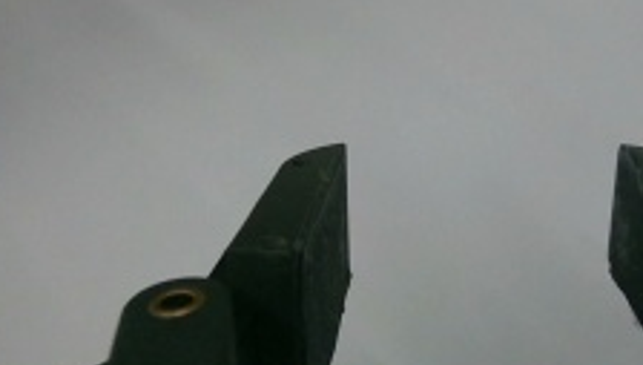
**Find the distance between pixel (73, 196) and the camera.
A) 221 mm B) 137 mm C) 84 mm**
A

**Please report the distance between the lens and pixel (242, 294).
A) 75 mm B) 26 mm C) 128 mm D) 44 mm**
A

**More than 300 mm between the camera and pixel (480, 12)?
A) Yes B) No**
B

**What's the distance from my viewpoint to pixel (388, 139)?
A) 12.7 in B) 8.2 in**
B

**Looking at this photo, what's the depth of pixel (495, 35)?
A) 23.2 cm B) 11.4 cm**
A

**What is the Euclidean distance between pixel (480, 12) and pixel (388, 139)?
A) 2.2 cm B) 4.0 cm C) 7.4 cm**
C

